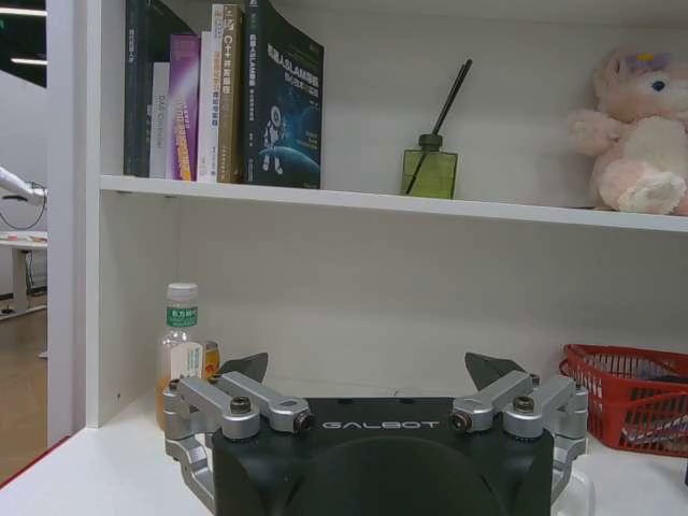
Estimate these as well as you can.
(1) Report the depth value at pixel <386, 377>.
Solution: About 78.8 centimetres.
(2) What's the range from the camera to pixel <62, 24>?
Solution: About 75.2 centimetres from the camera.
(3) does pixel <158, 255> sit further than 30 centimetres away from the lens
(Y/N)
Solution: Y.
(4) What is the Euclidean distance between pixel <62, 24> and pixel <306, 331>?
Solution: That's roughly 70.5 centimetres.
(5) Please report the distance between the lens and pixel <546, 261>.
Solution: Approximately 75.0 centimetres.
(6) Checking: how far is pixel <398, 297> from my camera right now?
Solution: It's roughly 77.0 centimetres from the lens.
(7) I want to know how far pixel <306, 331> is from the camera.
Solution: The camera is 78.6 centimetres from pixel <306, 331>.
